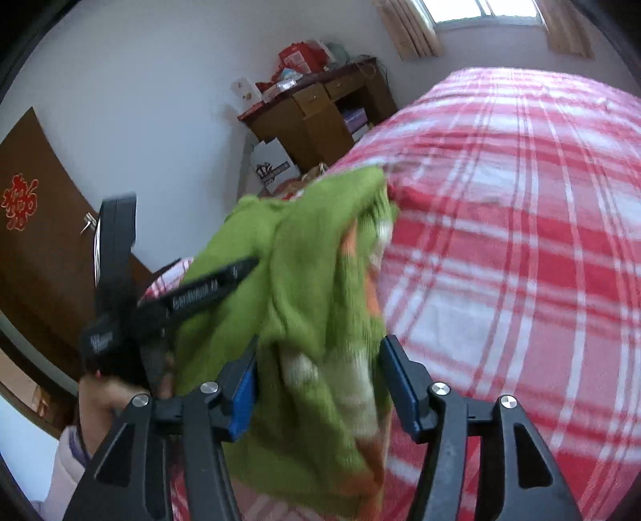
distance camera the point at <430, 454>
A. 9.3 cm
B. 5.1 cm
Answer:
B.
distance camera the point at <313, 284>
A. 11.6 cm
B. 25.0 cm
C. 116.4 cm
D. 53.9 cm
Answer:
A.
distance camera the point at <261, 118>
A. 139.5 cm
B. 97.8 cm
Answer:
A.
distance camera the point at <194, 177>
A. 41.8 cm
B. 76.6 cm
C. 140.4 cm
D. 257.4 cm
Answer:
C.
distance camera the point at <140, 113>
A. 154.8 cm
B. 99.7 cm
Answer:
B.
distance camera the point at <212, 115>
A. 134.6 cm
B. 76.0 cm
Answer:
A.
Based on this photo, what's the distance between the point at <482, 198> and the point at <194, 177>?
A. 100.2 cm
B. 169.8 cm
Answer:
B.
